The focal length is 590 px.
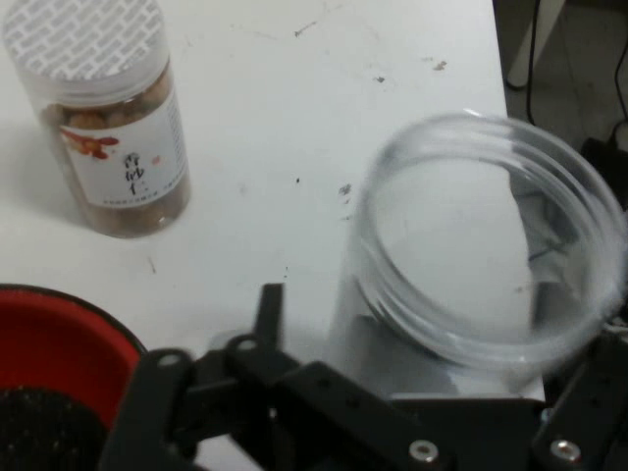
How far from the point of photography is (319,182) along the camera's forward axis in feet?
1.182

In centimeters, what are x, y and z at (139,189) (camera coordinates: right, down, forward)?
(-8.7, -2.2, 29.4)

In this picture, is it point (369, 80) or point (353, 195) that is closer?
point (353, 195)

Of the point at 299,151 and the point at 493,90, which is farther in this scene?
the point at 493,90

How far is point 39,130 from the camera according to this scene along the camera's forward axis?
363mm

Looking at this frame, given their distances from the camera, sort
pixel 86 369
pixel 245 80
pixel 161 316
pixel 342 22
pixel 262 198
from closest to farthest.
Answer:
pixel 86 369
pixel 161 316
pixel 262 198
pixel 245 80
pixel 342 22

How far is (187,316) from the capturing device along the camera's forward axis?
0.309 metres

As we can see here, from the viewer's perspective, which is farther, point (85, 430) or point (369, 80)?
point (369, 80)

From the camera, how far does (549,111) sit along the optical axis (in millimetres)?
1148

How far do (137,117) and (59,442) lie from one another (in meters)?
0.145

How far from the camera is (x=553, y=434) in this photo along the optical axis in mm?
99

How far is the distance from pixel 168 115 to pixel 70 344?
11.0cm

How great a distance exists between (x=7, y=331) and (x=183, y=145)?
12.0 centimetres

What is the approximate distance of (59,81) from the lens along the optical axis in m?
0.231

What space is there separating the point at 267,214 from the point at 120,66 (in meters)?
0.133

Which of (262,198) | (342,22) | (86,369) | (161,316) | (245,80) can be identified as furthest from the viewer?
(342,22)

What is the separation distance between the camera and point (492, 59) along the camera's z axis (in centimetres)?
42.9

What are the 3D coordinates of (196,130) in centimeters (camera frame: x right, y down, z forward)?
(-7.5, -6.6, 37.4)

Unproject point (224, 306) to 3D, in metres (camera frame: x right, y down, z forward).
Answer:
(-0.048, 0.038, 0.313)

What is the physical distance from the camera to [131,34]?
244mm

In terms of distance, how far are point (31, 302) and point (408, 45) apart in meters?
0.309

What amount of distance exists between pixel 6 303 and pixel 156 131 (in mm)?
96

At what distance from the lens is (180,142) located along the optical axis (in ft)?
0.986
